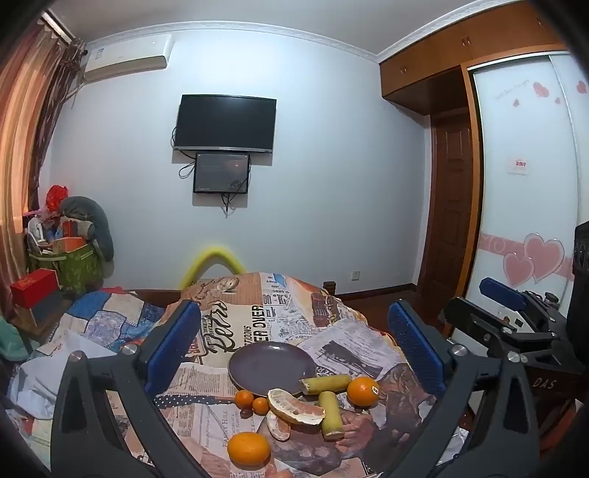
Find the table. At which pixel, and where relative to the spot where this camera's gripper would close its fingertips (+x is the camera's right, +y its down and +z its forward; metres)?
(236,316), offset (-0.192, 0.225, 0.560)

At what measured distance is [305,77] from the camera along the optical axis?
62.52 inches

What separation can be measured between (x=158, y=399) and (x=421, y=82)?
230.3 centimetres

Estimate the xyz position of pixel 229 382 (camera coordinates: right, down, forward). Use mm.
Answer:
(-137, 303, 385)

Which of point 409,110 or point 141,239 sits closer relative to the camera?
point 141,239

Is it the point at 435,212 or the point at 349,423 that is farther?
the point at 435,212

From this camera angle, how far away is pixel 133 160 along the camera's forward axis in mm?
1313

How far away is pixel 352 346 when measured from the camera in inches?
22.21

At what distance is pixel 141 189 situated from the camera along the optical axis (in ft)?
4.533

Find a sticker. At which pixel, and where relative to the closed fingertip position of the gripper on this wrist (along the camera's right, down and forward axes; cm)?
(375, 389), offset (15.1, 25.3, 20.5)

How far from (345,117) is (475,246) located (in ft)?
4.843

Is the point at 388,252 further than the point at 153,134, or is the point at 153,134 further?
the point at 388,252

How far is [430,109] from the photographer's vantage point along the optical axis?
179.9 cm

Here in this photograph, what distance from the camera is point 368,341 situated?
590 mm

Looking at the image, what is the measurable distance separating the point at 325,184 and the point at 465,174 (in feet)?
4.582

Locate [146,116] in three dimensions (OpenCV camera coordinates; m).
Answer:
(-1.142, -0.928, 1.274)

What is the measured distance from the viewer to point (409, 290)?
7.799ft

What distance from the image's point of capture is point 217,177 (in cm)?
148.1

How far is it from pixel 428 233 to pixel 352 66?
190.9 centimetres
